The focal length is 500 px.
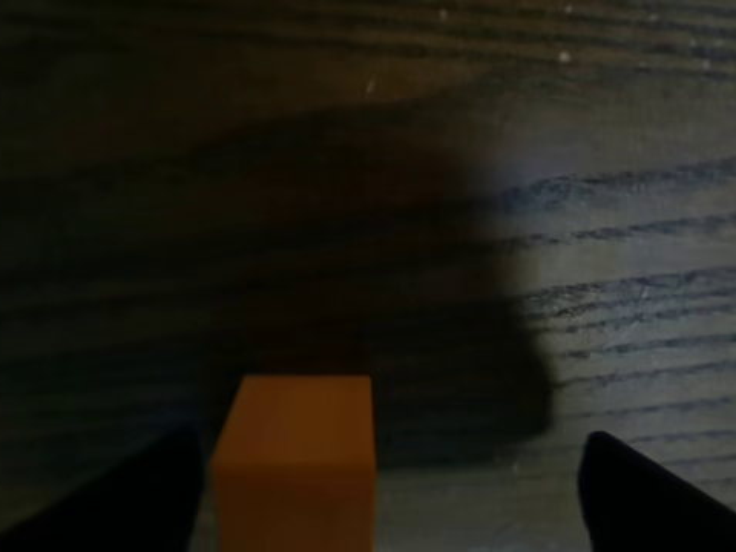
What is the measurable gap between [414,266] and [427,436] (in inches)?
1.49

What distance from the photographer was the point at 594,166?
88 mm

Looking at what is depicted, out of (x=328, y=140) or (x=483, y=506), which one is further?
(x=483, y=506)

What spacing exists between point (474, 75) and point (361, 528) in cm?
7.5

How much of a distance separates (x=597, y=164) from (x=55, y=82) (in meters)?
0.09

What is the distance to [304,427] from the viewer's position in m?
0.08

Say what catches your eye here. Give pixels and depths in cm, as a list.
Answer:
- table (669, 230): 9.2 cm
- orange cube (295, 460): 7.5 cm

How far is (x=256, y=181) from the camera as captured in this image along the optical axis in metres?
0.09

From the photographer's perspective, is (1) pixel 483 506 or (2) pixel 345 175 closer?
(2) pixel 345 175

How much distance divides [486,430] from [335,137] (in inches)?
2.64

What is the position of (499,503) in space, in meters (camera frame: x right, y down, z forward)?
(0.030, 0.051, 0.111)

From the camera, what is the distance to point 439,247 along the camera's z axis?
0.301 ft

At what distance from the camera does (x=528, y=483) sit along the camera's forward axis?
109 millimetres

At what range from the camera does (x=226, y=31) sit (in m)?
0.08

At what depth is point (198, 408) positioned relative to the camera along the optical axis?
0.331 feet

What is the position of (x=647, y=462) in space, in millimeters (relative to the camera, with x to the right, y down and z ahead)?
(46, 31, 79)

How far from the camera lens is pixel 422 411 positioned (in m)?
0.10
